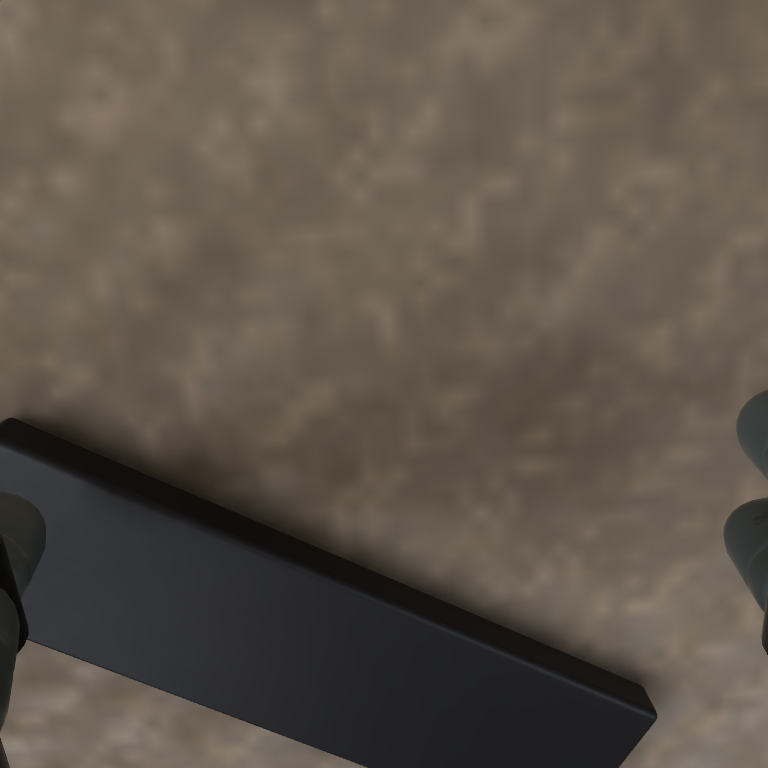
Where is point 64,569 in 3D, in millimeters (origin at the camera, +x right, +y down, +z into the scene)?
(-75, 44, 154)

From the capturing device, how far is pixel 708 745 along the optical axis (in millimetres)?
188

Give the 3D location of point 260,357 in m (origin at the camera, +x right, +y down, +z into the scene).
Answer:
(-0.029, -0.006, 0.151)

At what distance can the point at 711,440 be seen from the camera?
158mm

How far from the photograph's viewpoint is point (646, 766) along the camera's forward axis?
0.19 meters

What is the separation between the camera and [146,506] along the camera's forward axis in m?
0.15

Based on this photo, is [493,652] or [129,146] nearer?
[129,146]

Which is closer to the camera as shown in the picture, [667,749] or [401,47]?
[401,47]

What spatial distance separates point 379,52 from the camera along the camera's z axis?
0.430 feet

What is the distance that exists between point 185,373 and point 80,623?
0.220 ft

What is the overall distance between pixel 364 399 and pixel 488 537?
1.92 inches

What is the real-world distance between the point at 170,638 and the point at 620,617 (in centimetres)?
11.6

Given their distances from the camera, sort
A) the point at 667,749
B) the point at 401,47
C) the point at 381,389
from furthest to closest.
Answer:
the point at 667,749 → the point at 381,389 → the point at 401,47

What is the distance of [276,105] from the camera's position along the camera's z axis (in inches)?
5.28

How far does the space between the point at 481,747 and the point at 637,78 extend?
165 mm

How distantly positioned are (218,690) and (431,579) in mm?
61

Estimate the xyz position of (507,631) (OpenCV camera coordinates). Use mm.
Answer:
(32, 65, 171)

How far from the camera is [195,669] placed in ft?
0.54

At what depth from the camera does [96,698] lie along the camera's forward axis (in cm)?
18.0

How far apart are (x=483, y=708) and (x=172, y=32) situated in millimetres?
172

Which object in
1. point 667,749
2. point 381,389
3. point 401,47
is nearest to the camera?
point 401,47

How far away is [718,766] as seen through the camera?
190 millimetres
